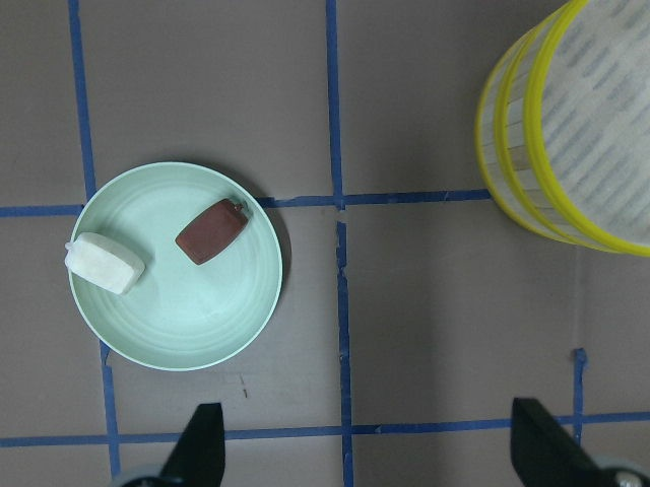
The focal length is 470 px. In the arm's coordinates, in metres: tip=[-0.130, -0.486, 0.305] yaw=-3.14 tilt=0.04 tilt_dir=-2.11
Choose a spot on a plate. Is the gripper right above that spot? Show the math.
Plate: pixel (233, 315)
Spot straight below the gripper: (335, 279)
Offset right in the picture: about -0.103 m
Offset up in the picture: about -0.033 m
Picture right, in the arm's axes = (cos(yaw), sin(yaw)) = (cos(-3.14), sin(-3.14)) = (-1.000, -0.002)
Picture up, in the arm's axes = (-sin(yaw), cos(yaw)) = (0.002, -1.000)
Move = offset right * picture right + offset up * picture up = -0.103 * (-1.000, -0.002) + (-0.033) * (0.002, -1.000) = (0.103, 0.033) m
New position = tip + move = (-0.130, -0.486) + (0.103, 0.033) = (-0.027, -0.453) m
Distance to move = sqrt(0.103^2 + 0.033^2) = 0.108 m
Lined up (within 0.02 m)? 0.108 >= 0.02, so no
